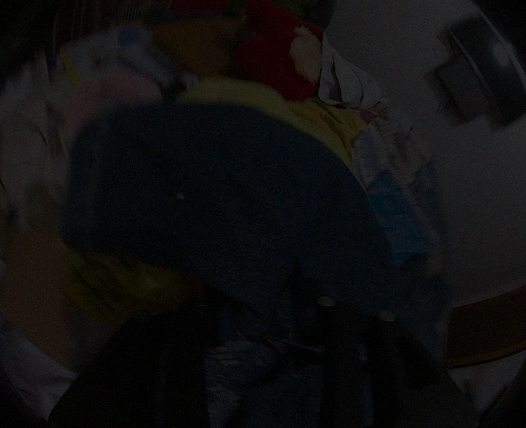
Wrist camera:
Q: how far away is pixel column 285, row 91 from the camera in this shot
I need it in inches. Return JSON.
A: {"answer_in": 11.9}
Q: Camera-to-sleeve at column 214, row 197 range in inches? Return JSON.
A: {"answer_in": 3.8}
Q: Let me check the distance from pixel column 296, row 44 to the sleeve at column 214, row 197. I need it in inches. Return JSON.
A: {"answer_in": 14.4}
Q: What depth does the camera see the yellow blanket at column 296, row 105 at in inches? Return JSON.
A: {"answer_in": 9.8}
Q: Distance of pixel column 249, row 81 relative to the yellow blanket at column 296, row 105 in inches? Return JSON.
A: {"answer_in": 4.3}
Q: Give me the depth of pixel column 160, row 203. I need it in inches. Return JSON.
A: {"answer_in": 3.5}
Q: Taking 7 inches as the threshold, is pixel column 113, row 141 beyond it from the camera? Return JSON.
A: {"answer": false}
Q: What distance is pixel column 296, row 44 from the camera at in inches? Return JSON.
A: {"answer_in": 10.9}
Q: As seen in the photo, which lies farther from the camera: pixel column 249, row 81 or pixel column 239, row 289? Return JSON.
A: {"answer": "pixel column 249, row 81"}
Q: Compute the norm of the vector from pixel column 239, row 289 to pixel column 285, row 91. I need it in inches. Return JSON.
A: {"answer_in": 12.9}
